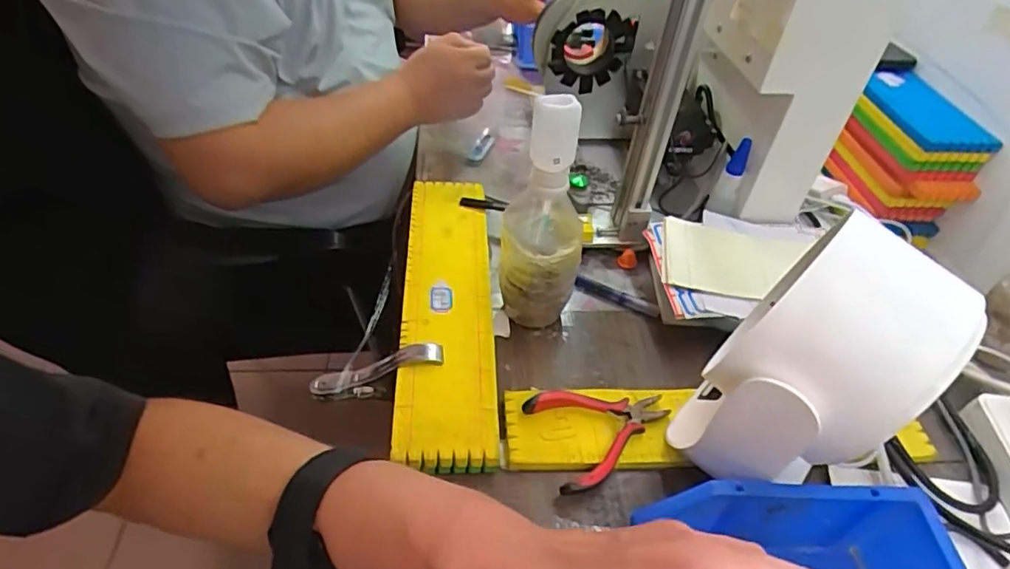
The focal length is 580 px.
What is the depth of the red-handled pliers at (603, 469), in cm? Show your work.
Edge pixels: (521, 410), (669, 410)
Real span parallel to the image plane ~ 11.9 cm
Span in the image = 669 - 521 = 148 px
Depth = focal length * real span / span in the image = 580 * 11.9 / 148 = 46.6 cm
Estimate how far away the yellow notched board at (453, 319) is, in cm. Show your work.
Edge pixels: (446, 181), (444, 474)
Real span parallel to the image plane ~ 27.8 cm
Span in the image = sqrt((446 - 444)**2 + (474 - 181)**2) = 293 px
Depth = focal length * real span / span in the image = 580 * 27.8 / 293 = 55.0 cm
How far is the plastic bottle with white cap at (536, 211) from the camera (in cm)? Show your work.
Edge pixels: (539, 95), (539, 329)
Real span parallel to the image plane ~ 20.6 cm
Span in the image = 329 - 95 = 234 px
Depth = focal length * real span / span in the image = 580 * 20.6 / 234 = 51.1 cm
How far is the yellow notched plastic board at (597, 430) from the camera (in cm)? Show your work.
Edge pixels: (503, 393), (694, 393)
Real span parallel to the image plane ~ 15.5 cm
Span in the image = 694 - 503 = 191 px
Depth = focal length * real span / span in the image = 580 * 15.5 / 191 = 47.1 cm
